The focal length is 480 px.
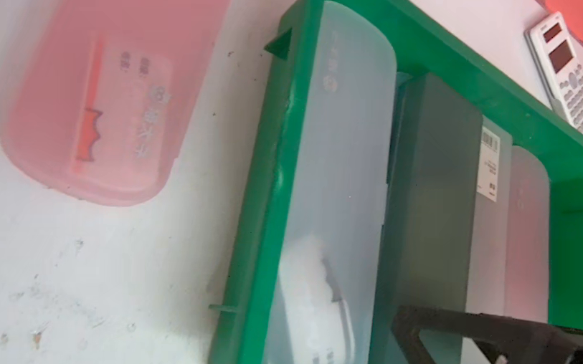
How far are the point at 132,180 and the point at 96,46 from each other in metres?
0.063

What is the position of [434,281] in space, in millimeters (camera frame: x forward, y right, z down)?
(303, 93, 60)

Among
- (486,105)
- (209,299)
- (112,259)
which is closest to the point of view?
(112,259)

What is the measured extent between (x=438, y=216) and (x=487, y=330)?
0.108 m

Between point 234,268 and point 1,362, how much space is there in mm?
109

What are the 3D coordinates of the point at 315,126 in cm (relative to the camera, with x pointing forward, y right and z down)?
(27.7, 1.5, -3.0)

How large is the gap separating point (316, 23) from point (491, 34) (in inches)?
11.21

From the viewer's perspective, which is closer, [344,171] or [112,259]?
[112,259]

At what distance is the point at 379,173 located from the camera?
11.81 inches

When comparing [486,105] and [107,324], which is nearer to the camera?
[107,324]

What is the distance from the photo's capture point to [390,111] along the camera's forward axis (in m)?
0.312

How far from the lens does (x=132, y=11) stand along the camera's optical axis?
0.825ft

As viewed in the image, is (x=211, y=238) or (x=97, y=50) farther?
(x=211, y=238)

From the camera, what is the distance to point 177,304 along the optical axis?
0.258 metres

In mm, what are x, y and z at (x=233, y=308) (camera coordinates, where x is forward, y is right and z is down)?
(236, -27, 57)

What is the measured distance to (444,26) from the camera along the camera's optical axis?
16.81 inches

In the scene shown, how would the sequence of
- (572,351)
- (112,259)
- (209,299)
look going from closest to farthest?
1. (572,351)
2. (112,259)
3. (209,299)

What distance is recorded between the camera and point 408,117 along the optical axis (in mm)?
324

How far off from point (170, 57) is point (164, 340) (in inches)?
5.39

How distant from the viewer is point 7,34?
0.235 metres

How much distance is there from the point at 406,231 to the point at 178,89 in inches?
6.17

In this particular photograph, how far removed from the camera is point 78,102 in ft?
0.757

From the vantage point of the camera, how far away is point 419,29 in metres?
0.313
